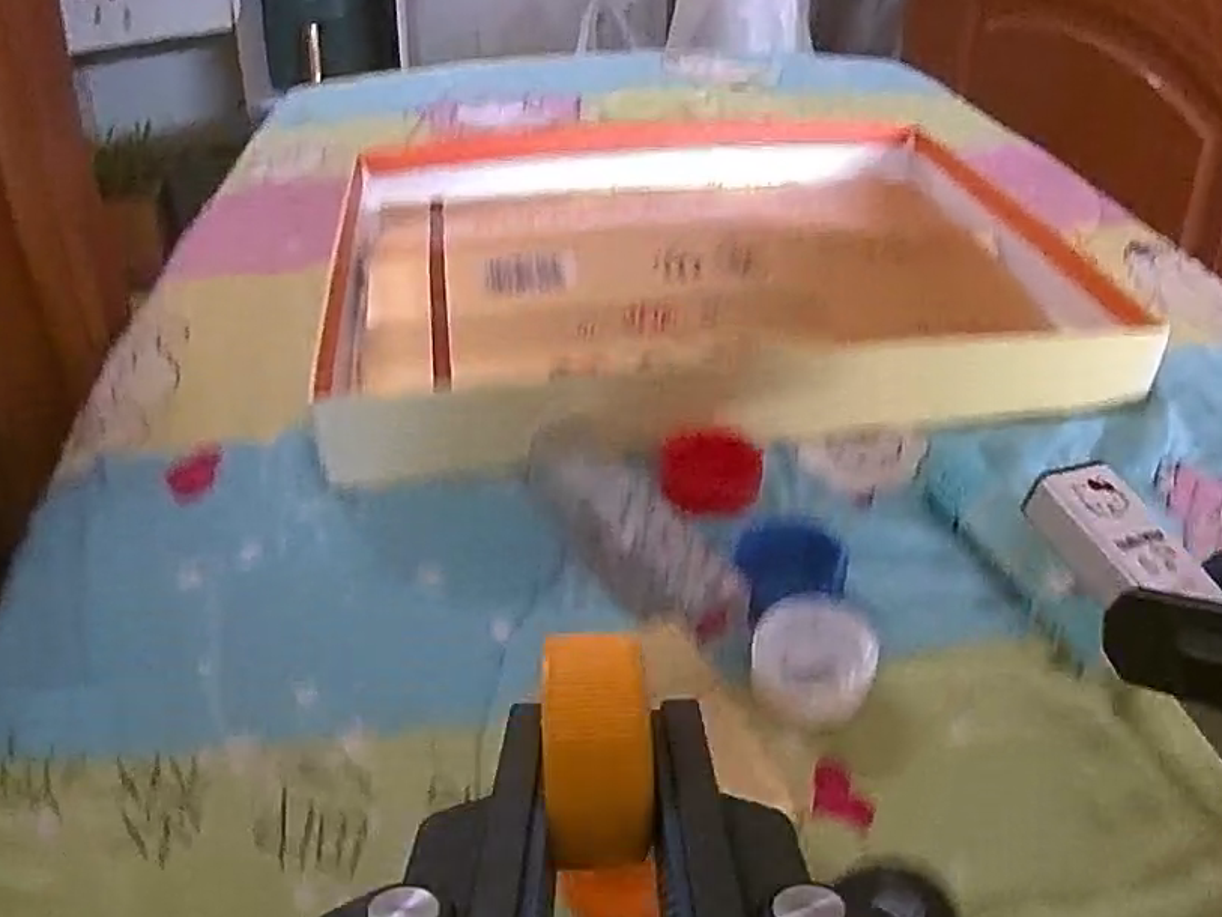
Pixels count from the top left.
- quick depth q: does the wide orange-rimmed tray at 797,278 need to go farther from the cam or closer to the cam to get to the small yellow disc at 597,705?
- closer
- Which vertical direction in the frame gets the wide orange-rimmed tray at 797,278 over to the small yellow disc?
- down
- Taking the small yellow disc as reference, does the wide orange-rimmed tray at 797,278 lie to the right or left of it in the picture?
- right
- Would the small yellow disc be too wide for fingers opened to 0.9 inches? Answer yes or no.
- no
